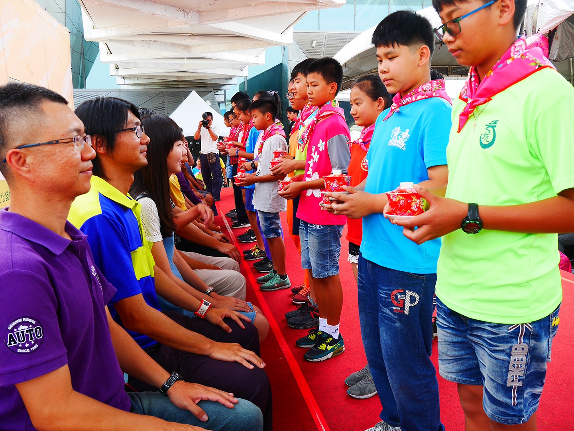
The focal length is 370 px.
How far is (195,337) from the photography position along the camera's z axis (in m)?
1.58

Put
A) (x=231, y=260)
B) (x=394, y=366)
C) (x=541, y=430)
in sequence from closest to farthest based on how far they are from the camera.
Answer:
(x=394, y=366)
(x=541, y=430)
(x=231, y=260)

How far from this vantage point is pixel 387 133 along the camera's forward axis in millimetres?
1456

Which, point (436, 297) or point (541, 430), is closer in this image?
point (436, 297)

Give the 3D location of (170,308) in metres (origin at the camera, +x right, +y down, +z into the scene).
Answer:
(-0.65, 0.52, 2.08)

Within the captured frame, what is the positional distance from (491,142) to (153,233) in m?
1.59

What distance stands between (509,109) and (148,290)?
5.06 feet

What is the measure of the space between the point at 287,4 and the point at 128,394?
5883 millimetres

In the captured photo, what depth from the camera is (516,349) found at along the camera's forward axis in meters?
0.93

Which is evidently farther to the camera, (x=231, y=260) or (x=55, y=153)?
(x=231, y=260)

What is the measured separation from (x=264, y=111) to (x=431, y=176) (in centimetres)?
282

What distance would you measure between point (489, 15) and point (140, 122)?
1.41 metres

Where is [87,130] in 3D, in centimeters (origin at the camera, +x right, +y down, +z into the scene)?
(-84, -36, 158)

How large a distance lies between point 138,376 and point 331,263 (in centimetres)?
135

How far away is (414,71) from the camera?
4.78 feet

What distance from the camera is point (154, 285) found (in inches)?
74.6

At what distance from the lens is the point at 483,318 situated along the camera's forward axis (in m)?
0.97

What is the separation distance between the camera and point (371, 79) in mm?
2293

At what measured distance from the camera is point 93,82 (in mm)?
13109

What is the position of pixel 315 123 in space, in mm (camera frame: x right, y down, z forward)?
(193, -617, 2508)

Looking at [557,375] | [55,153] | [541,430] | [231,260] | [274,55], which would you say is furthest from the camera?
[274,55]

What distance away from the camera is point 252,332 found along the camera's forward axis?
75.9 inches

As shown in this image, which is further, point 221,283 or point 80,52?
point 80,52
